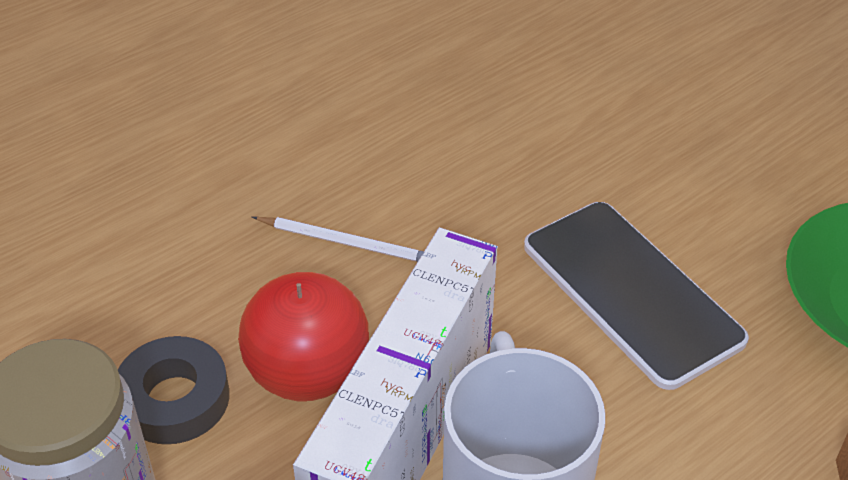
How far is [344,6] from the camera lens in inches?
40.11

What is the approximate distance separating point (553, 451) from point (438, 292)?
0.113 meters

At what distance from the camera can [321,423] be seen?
61.5cm

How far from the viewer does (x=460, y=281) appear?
68.2 centimetres

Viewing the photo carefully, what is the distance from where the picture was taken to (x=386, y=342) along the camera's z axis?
652mm

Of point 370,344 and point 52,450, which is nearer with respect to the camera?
point 52,450

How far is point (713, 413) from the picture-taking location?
2.404 feet

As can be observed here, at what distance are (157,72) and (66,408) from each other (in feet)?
1.445

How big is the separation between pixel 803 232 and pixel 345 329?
1.045 ft

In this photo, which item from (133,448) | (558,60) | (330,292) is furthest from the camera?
(558,60)

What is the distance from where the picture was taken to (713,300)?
2.575 feet

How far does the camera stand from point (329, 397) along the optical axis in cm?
74.0

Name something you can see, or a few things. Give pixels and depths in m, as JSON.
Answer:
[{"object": "mug", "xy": [522, 418], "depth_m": 0.682}]

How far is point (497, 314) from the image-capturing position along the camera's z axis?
2.579 ft

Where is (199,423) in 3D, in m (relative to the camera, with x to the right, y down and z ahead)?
(-0.131, 0.107, 0.712)

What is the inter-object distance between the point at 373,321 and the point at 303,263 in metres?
0.070

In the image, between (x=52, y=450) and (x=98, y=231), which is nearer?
(x=52, y=450)

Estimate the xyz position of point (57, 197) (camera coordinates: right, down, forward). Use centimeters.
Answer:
(-25.8, -3.0, 86.0)
